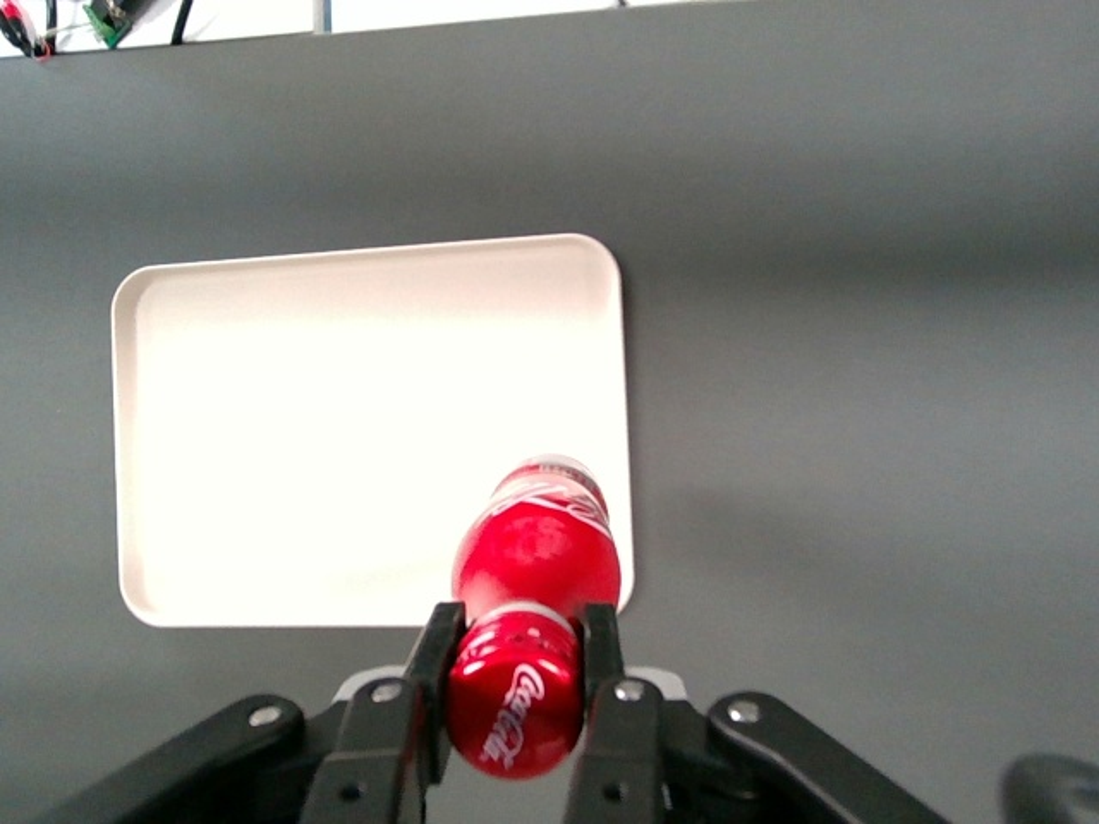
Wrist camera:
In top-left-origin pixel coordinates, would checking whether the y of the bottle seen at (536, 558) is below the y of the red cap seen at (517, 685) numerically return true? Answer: yes
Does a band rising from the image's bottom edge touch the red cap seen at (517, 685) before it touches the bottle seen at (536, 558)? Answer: yes
